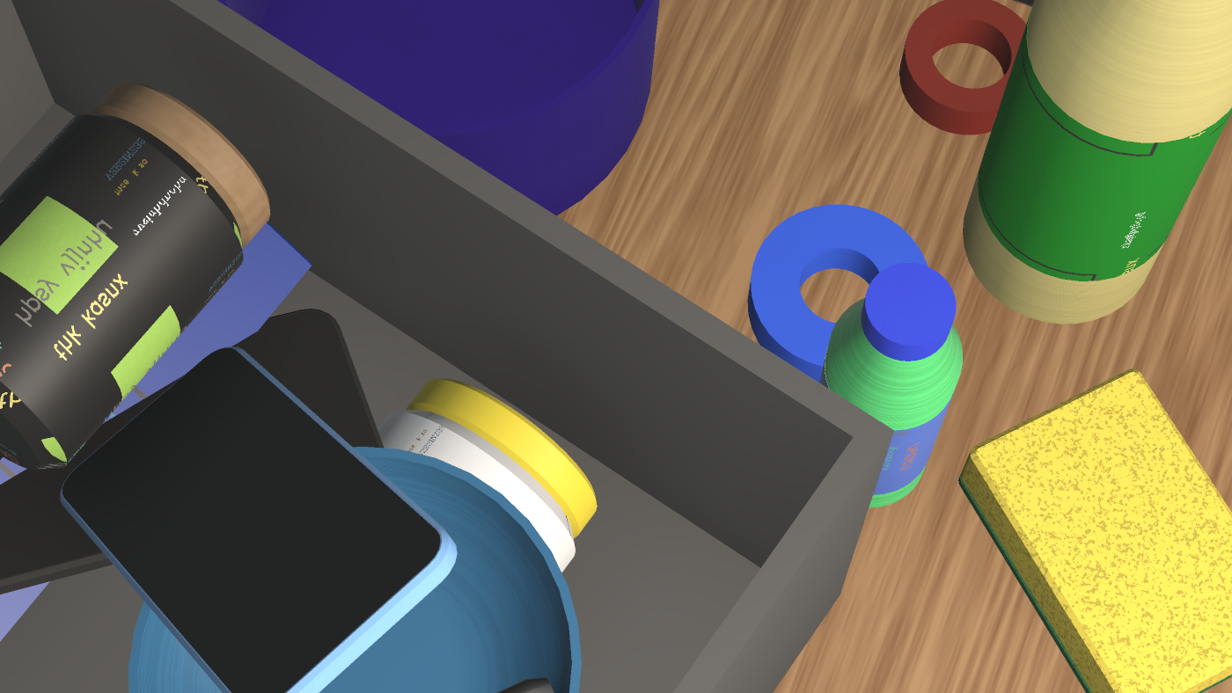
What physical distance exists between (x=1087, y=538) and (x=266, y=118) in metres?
0.329

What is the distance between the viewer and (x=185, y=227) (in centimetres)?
76.2

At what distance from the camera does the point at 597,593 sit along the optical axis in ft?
2.901

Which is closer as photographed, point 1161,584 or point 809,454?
point 809,454

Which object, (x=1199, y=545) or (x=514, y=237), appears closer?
(x=514, y=237)

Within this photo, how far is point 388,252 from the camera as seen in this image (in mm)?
859

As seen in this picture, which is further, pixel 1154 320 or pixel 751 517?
pixel 1154 320

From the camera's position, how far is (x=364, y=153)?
792 millimetres

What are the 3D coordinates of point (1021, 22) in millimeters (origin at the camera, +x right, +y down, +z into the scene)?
(163, -131, 964)

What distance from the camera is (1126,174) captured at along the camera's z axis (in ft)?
2.676

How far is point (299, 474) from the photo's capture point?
0.736 m

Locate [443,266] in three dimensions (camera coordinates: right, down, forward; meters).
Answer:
(-0.060, -0.028, 0.835)

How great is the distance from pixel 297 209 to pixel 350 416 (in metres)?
0.100

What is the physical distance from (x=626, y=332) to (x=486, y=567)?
0.292ft

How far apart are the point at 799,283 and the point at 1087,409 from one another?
119mm

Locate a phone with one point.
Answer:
(256, 529)

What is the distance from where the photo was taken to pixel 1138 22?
29.44 inches

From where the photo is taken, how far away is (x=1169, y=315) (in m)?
0.935
